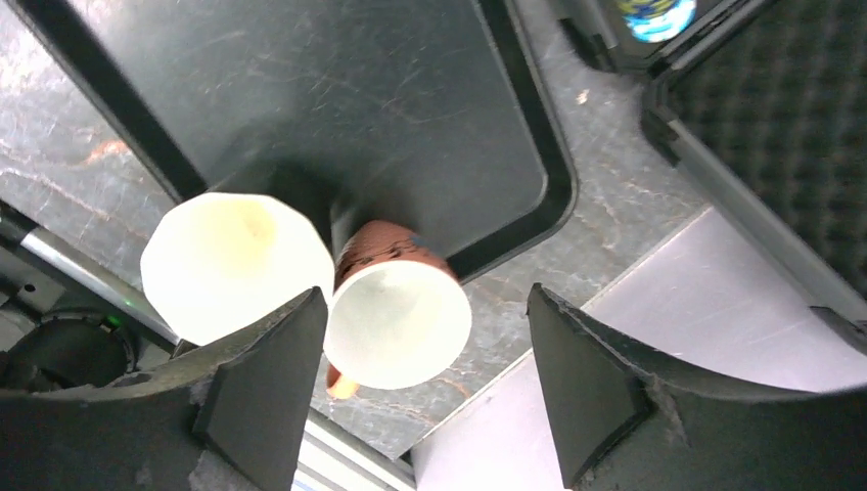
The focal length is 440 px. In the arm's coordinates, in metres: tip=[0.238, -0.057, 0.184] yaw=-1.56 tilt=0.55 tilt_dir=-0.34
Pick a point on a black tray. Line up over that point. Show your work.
Black tray: at (374, 99)
Spot straight below the gripper: (377, 179)
Gap right in the image ≈ 0.001 m
Gap up in the image ≈ 0.054 m
Image right, in the arm's axes = (cos(yaw), sin(yaw)) = (cos(-1.56), sin(-1.56)) = (0.011, -1.000)
Image up, in the arm's axes = (-sin(yaw), cos(yaw)) = (1.000, 0.011)
Move = gap right · image right + gap up · image up = 0.001 · (0.011, -1.000) + 0.054 · (1.000, 0.011) = (0.054, 0.000) m
New position = tip + move = (0.238, -0.057) + (0.054, 0.000) = (0.292, -0.057) m
Distance to move = √(0.054² + 0.000²) = 0.054 m
Lined up to begin with (within 0.02 m)? 0.054 ≥ 0.02, so no
